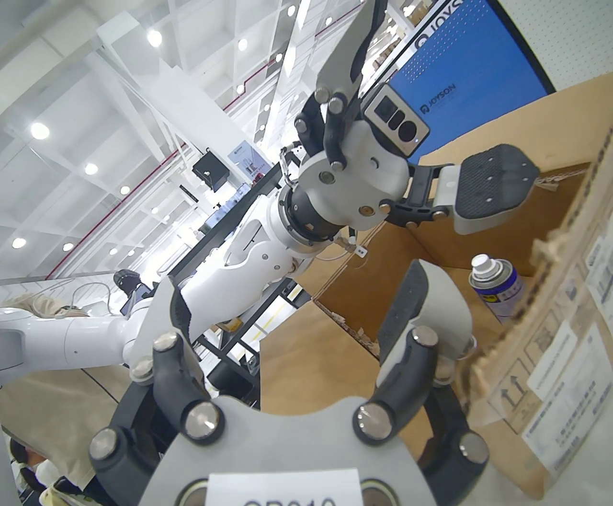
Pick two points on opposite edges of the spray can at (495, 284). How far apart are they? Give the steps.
True size ≈ 4.6 cm
Edges: (480, 297), (515, 269)
Size in pixels = sqrt((515 - 480)^2 + (297 - 269)^2) = 45 px
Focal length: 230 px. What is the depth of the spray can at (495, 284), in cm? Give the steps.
Distance from the camera = focal length * true size / size in pixels = 230 * 4.6 / 45 = 23.5 cm
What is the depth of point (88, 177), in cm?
394.8
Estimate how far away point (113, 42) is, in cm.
282.1
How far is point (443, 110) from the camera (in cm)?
211.3
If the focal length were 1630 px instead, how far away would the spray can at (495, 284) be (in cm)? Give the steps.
Distance from the camera = focal length * true size / size in pixels = 1630 * 4.6 / 45 = 166.6 cm
